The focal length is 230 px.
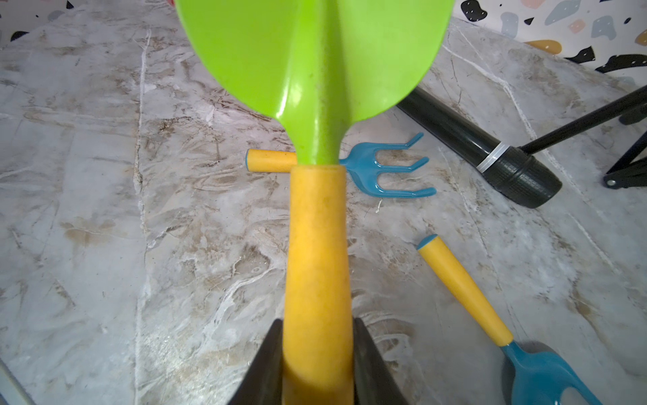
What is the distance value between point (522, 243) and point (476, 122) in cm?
16.0

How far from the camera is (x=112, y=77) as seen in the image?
1.104ft

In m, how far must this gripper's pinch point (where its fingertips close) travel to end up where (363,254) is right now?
0.153

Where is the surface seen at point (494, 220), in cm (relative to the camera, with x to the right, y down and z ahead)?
(20.1, 2.1, 25.9)

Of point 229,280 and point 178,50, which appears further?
point 178,50

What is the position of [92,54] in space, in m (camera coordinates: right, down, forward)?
(-0.356, -0.216, 0.356)

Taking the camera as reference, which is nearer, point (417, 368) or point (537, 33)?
point (417, 368)

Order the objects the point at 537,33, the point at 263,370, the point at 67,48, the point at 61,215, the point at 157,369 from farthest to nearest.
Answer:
the point at 537,33, the point at 67,48, the point at 61,215, the point at 157,369, the point at 263,370

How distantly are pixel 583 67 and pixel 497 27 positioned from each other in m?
0.151

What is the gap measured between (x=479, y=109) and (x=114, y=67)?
0.549 meters

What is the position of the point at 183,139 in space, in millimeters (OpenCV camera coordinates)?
(-176, -75, 295)

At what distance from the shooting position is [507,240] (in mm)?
251

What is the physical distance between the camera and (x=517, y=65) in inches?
14.32

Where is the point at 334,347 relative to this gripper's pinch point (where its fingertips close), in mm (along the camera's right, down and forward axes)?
(4, -11, -29)

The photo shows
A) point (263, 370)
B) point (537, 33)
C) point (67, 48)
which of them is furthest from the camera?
point (537, 33)

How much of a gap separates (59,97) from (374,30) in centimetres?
46.7

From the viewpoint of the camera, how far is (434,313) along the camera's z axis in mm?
220

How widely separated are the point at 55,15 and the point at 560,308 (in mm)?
867

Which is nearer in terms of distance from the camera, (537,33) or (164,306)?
(164,306)

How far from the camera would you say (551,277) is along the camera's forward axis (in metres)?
0.235

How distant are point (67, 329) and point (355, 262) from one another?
0.275 m

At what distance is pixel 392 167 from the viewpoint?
0.277 m

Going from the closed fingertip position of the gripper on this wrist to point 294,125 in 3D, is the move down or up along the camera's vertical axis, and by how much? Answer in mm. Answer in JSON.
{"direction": "up", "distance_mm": 73}

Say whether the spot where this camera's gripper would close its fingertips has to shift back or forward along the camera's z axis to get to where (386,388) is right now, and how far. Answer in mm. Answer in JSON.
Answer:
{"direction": "back", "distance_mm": 35}

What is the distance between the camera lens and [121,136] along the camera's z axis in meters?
0.295

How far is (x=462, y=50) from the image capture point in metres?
0.376

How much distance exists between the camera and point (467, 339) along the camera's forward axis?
212mm
